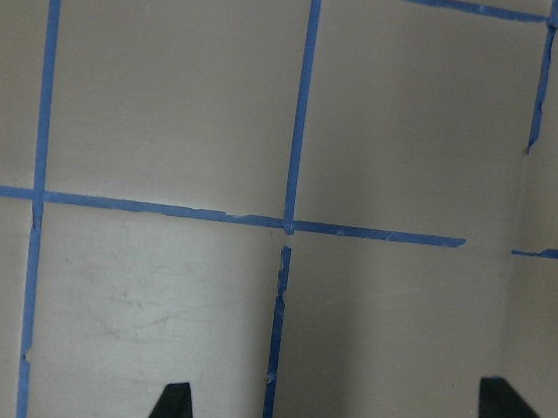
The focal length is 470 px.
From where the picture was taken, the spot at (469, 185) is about 0.482 meters away.
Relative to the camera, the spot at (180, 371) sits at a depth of 0.473 meters.
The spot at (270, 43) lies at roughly 0.463 meters from the camera.
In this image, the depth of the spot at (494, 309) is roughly 0.490 meters.
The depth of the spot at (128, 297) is 0.466 meters.
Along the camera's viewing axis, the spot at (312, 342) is 0.480 meters out.
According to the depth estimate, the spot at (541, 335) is 0.495 meters from the camera.
